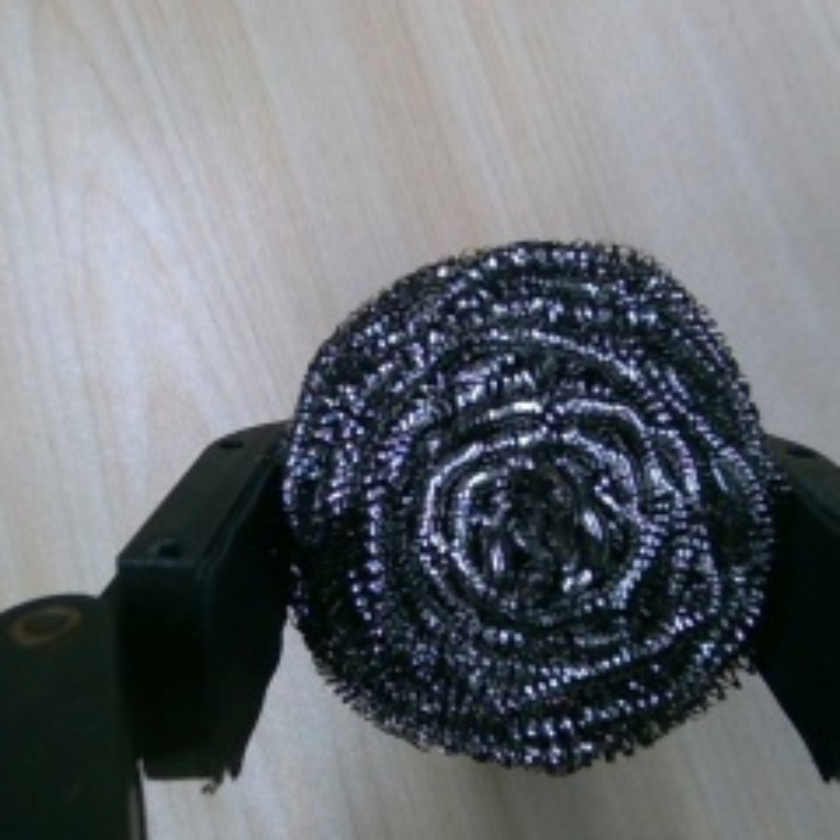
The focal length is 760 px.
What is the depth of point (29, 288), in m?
0.15
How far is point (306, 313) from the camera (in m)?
0.14
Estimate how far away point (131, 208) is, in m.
0.15
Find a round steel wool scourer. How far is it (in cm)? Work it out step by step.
Pixel: (530, 488)
Endpoints: (502, 759), (556, 244)
Apparent span = sqrt((556 - 502)**2 + (759 - 244)**2) = 518 px
Real span ~ 4.8 cm
Depth = focal length * real span / apparent span = 760 * 4.8 / 518 = 7.0 cm
